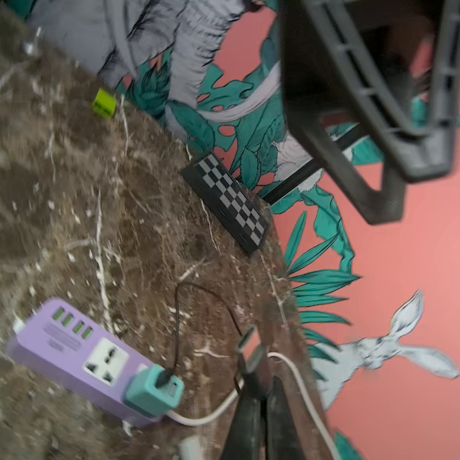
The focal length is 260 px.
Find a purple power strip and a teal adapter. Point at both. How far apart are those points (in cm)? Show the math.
Purple power strip: pixel (62, 345), depth ≈ 24.2 cm
Teal adapter: pixel (152, 400), depth ≈ 24.6 cm
Difference in the image plane ≈ 9.7 cm
Depth difference = 24.6 - 24.2 = 0.4 cm
Total distance = sqrt(difference in the image plane^2 + depth difference^2) = sqrt(9.7^2 + 0.4^2) = 9.7 cm
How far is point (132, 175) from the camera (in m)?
0.46
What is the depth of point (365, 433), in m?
0.56
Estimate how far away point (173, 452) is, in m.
0.30
